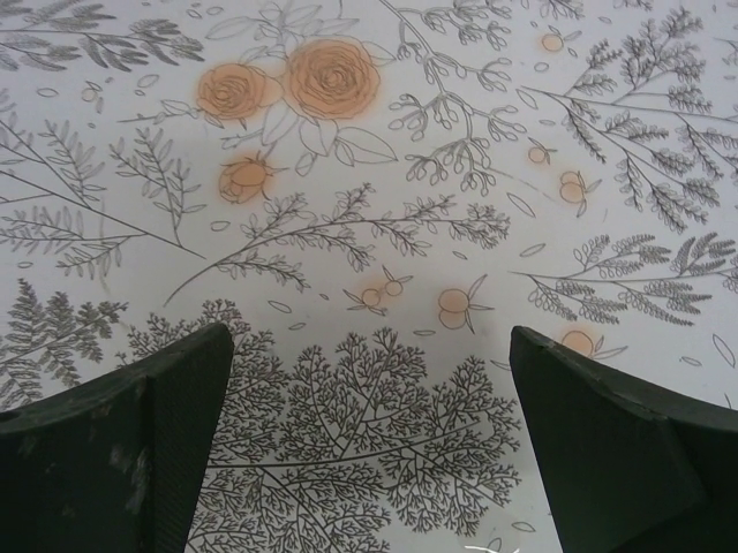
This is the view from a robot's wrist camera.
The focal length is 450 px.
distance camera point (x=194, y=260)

roughly 6.6 in

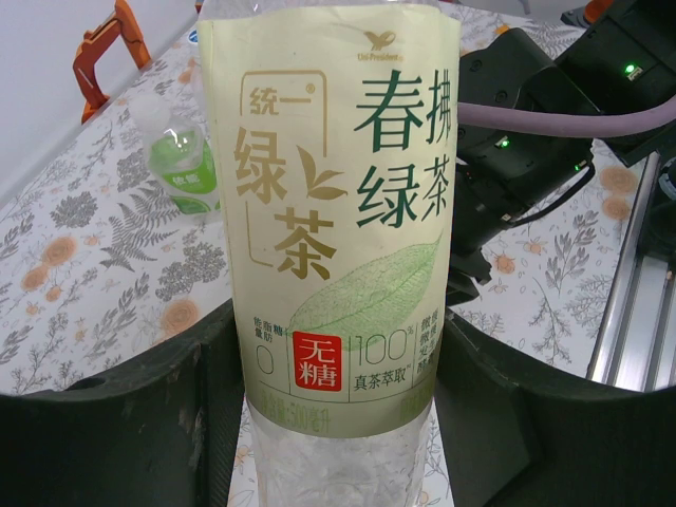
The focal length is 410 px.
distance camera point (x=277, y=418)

roughly 4.5 in

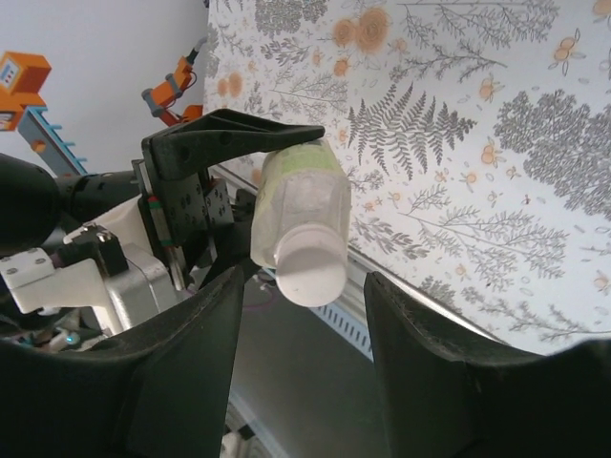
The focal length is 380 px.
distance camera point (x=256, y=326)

roughly 27.9 in

